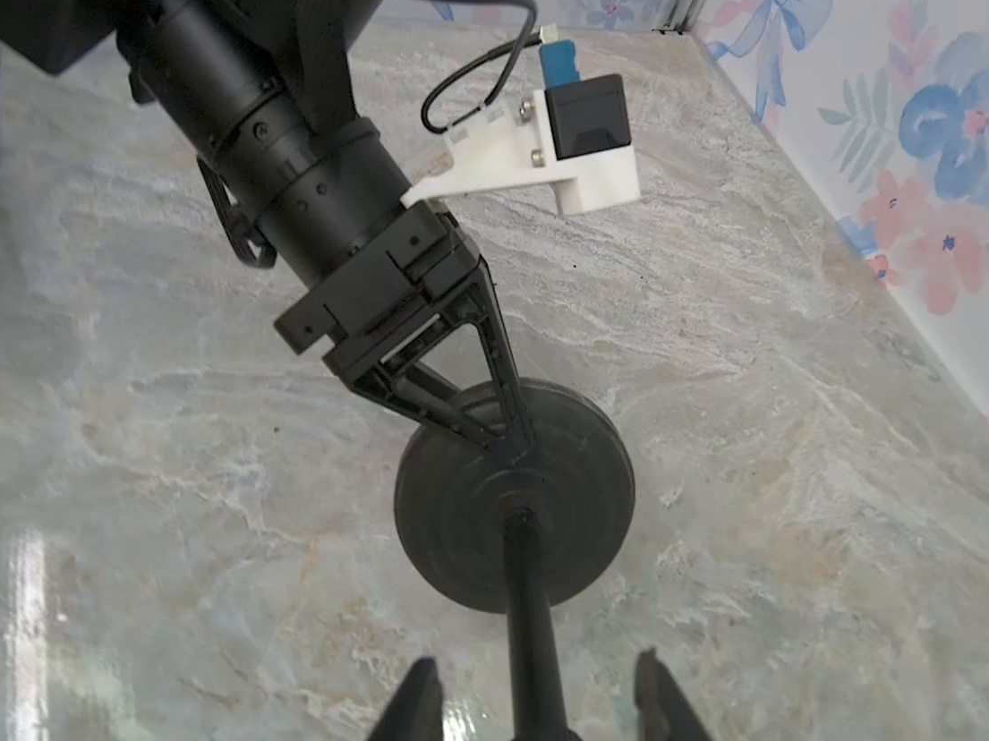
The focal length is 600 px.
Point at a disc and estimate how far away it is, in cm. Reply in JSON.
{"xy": [456, 490], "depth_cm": 26.0}
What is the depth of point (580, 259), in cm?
50.7
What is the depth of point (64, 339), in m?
0.352
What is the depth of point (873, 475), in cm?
47.7
